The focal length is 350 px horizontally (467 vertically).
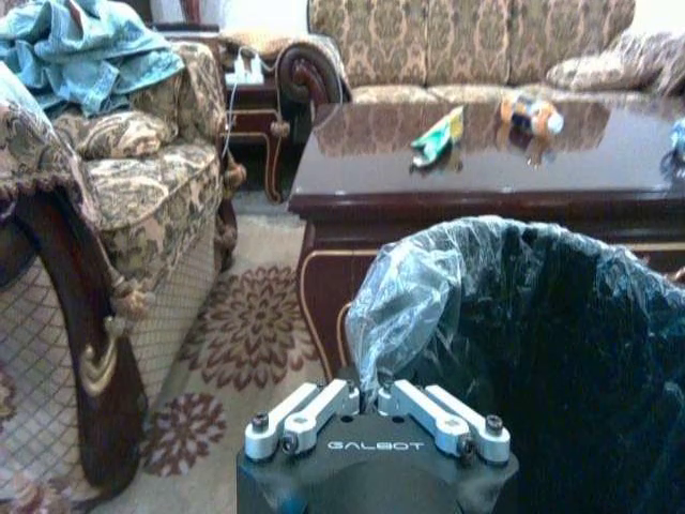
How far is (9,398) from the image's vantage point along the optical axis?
1.576 ft

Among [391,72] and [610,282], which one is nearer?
[610,282]

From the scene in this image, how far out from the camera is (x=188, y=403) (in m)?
0.992

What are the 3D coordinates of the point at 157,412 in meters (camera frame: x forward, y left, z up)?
(0.964, 0.528, -0.322)

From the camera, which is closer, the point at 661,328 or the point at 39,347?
the point at 661,328

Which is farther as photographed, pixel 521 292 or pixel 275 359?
pixel 275 359

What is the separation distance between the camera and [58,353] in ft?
2.111

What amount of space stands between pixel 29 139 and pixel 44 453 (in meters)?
0.446

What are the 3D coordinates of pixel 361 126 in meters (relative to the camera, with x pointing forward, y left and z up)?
(1.046, -0.043, 0.298)

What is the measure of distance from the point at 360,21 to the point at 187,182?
160.8 cm

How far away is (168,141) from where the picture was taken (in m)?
1.126

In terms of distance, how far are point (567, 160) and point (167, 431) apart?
1105mm

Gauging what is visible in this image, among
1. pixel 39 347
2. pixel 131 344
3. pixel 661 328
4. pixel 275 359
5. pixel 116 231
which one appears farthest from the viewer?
pixel 275 359

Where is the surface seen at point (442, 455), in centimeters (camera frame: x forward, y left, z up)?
(11.6, -3.2, -4.9)

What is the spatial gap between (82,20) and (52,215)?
2.289ft

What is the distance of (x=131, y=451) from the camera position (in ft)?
2.604

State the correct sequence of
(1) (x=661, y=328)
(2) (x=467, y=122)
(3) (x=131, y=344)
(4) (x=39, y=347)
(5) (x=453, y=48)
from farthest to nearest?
(5) (x=453, y=48) > (2) (x=467, y=122) > (3) (x=131, y=344) > (4) (x=39, y=347) > (1) (x=661, y=328)

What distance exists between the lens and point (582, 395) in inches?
9.68

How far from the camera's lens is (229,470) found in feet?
2.754

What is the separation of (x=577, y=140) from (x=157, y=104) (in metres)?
1.245

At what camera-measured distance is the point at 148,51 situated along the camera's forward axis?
1124mm

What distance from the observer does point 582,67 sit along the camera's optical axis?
6.268ft

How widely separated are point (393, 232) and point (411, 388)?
1.788 ft
